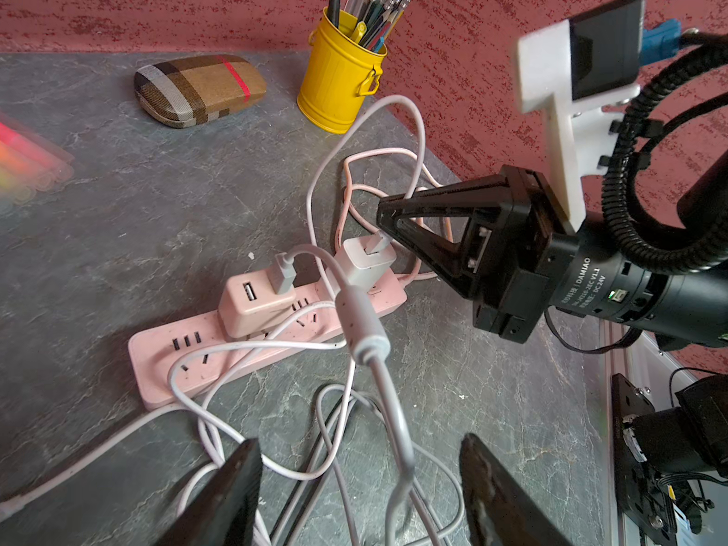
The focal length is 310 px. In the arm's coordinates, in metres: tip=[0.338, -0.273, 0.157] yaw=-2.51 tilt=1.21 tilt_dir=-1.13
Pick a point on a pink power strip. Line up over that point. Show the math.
Pink power strip: at (207, 365)
Spot straight below the gripper: (360, 450)
Offset right in the image: about -0.052 m
Offset up in the image: about 0.064 m
Image right, in the arm's axes = (cos(yaw), sin(yaw)) = (cos(-2.51), sin(-2.51)) = (-0.807, -0.590)
Image up, in the arm's axes = (-sin(yaw), cos(yaw)) = (0.590, -0.807)
Move = offset right * image right + offset up * image up = -0.052 * (-0.807, -0.590) + 0.064 * (0.590, -0.807) = (0.080, -0.021) m
New position = tip + move = (0.338, -0.273) + (0.080, -0.021) = (0.418, -0.294) m
Distance to move = sqrt(0.080^2 + (-0.021)^2) = 0.083 m
Lined up already (within 0.02 m)? 0.083 >= 0.02, so no
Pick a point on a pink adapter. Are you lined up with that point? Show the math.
Pink adapter: at (256, 307)
Spot straight below the gripper: (360, 450)
Offset right in the image: about -0.034 m
Offset up in the image: about 0.083 m
Image right, in the arm's axes = (cos(yaw), sin(yaw)) = (cos(-2.51), sin(-2.51)) = (-0.807, -0.590)
Image up, in the arm's axes = (-sin(yaw), cos(yaw)) = (0.590, -0.807)
Move = offset right * image right + offset up * image up = -0.034 * (-0.807, -0.590) + 0.083 * (0.590, -0.807) = (0.076, -0.047) m
New position = tip + move = (0.338, -0.273) + (0.076, -0.047) = (0.414, -0.320) m
Distance to move = sqrt(0.076^2 + (-0.047)^2) = 0.089 m
Lined up (within 0.02 m)? 0.089 >= 0.02, so no
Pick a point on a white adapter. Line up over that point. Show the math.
White adapter: at (368, 261)
Spot straight below the gripper: (360, 450)
Offset right in the image: about 0.036 m
Offset up in the image: about 0.134 m
Image right, in the arm's axes = (cos(yaw), sin(yaw)) = (cos(-2.51), sin(-2.51)) = (-0.807, -0.590)
Image up, in the arm's axes = (-sin(yaw), cos(yaw)) = (0.590, -0.807)
Move = offset right * image right + offset up * image up = 0.036 * (-0.807, -0.590) + 0.134 * (0.590, -0.807) = (0.050, -0.129) m
New position = tip + move = (0.338, -0.273) + (0.050, -0.129) = (0.388, -0.402) m
Distance to move = sqrt(0.050^2 + (-0.129)^2) = 0.138 m
Lined up already (within 0.02 m)? 0.138 >= 0.02, so no
